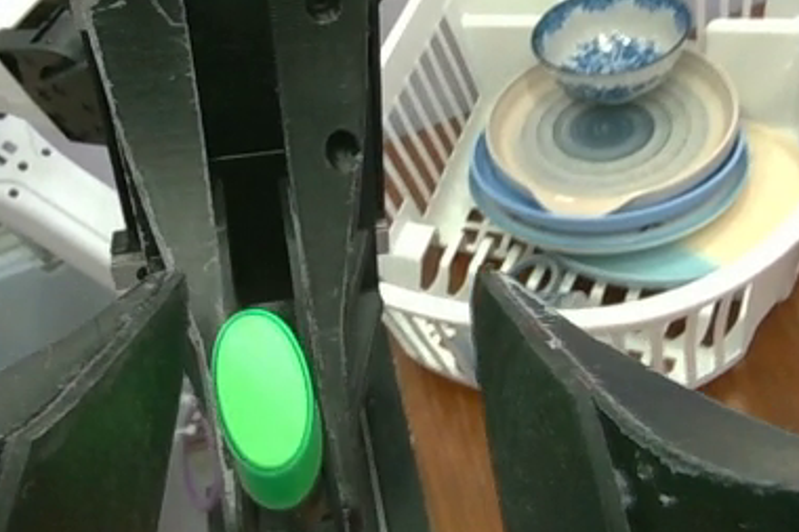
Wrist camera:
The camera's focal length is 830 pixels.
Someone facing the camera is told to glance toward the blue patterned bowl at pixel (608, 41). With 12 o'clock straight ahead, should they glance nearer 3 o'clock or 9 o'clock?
9 o'clock
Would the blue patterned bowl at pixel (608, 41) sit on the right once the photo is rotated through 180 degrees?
no
